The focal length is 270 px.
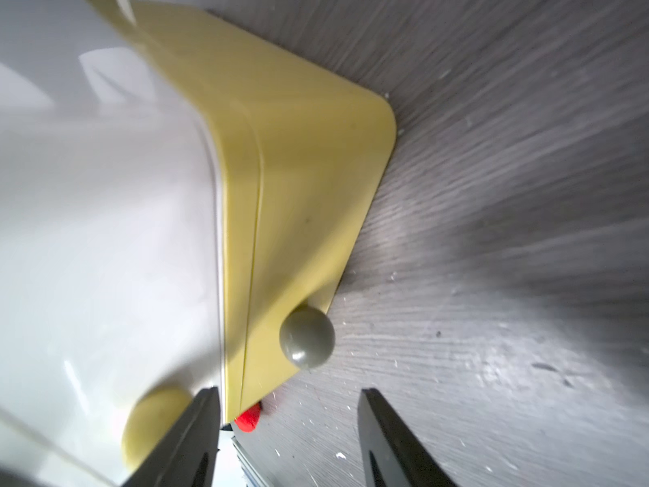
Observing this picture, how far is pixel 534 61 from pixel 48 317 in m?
0.128

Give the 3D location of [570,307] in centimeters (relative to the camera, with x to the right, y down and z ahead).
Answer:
(7.0, 1.7, 8.7)

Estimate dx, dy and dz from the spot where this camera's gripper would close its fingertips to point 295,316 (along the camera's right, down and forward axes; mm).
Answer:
(-5, -18, 37)

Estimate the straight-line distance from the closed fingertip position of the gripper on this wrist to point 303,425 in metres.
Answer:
0.225

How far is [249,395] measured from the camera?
0.165 m

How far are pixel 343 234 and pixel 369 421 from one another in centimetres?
6.7

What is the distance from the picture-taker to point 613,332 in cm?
8.2

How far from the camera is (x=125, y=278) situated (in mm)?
59

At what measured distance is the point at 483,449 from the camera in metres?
0.123

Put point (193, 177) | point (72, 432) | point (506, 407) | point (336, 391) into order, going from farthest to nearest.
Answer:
1. point (336, 391)
2. point (506, 407)
3. point (72, 432)
4. point (193, 177)

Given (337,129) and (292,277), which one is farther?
(292,277)

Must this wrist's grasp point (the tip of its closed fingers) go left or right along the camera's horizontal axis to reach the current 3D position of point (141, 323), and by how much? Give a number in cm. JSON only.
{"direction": "left", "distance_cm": 4.1}

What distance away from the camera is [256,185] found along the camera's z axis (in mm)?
69

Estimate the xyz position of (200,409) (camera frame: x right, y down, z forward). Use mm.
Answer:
(-38, 47, 79)

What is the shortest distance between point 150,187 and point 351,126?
0.206 feet

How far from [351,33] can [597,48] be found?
0.075 meters

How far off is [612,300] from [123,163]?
121 mm

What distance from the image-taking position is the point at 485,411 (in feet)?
0.384

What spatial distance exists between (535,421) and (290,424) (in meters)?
0.274

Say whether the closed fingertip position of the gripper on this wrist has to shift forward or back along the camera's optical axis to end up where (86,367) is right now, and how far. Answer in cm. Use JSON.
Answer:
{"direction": "back", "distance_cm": 2.8}

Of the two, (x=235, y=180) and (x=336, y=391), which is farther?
(x=336, y=391)

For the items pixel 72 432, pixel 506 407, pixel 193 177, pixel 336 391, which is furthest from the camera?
pixel 336 391

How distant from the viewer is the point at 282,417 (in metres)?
0.325

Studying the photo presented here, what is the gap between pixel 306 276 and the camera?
0.404 ft

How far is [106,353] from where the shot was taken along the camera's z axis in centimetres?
6.9

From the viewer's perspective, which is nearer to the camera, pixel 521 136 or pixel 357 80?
pixel 521 136

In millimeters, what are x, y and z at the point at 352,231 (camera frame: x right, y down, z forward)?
(12, -5, 128)
